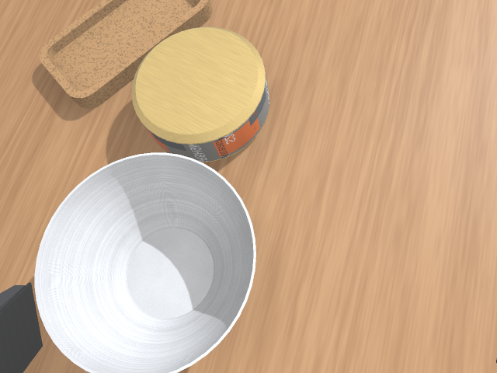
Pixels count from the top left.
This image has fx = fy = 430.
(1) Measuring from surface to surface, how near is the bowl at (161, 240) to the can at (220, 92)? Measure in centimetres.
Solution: 2.0
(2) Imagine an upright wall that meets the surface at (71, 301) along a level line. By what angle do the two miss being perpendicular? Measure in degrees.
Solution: 59
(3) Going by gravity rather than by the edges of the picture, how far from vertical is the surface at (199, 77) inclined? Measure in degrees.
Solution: 90
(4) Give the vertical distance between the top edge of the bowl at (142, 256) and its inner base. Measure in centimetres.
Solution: 4.4
